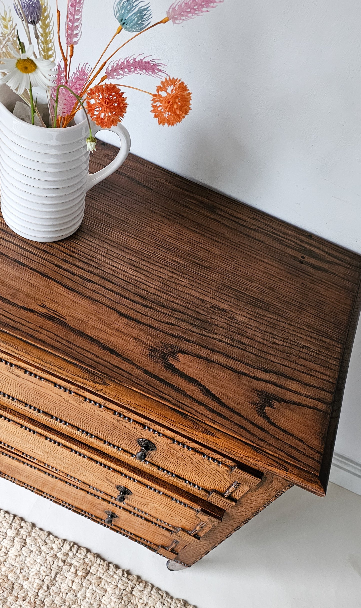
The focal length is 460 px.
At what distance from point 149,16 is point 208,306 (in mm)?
400

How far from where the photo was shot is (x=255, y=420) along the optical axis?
2.00 feet

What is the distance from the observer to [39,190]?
65 cm

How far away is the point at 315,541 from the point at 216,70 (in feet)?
4.09

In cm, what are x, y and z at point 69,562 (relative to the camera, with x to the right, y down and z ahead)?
(-27, 64, 112)

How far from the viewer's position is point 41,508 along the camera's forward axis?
3.89 ft

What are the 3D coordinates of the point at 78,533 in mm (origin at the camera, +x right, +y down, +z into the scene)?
(-262, 588, 1170)

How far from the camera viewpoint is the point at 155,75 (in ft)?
1.95

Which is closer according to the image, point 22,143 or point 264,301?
point 22,143

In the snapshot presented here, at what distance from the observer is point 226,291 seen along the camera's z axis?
75 cm

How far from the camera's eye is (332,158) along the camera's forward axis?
824 millimetres

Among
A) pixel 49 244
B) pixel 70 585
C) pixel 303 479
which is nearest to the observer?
pixel 303 479

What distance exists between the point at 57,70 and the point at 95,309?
33 centimetres

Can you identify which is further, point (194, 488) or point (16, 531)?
point (16, 531)

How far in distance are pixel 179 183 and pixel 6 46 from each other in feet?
1.39

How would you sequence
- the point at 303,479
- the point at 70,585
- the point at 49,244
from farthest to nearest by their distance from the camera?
the point at 70,585, the point at 49,244, the point at 303,479

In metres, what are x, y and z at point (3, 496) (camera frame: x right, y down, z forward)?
(-0.46, 0.50, 1.19)

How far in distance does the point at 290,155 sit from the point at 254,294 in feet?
0.94

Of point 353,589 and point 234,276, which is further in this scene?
point 353,589

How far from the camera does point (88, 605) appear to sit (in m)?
1.08

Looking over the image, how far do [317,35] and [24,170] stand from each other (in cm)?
50

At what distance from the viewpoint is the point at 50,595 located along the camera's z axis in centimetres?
108

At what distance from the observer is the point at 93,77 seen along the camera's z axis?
0.62 metres
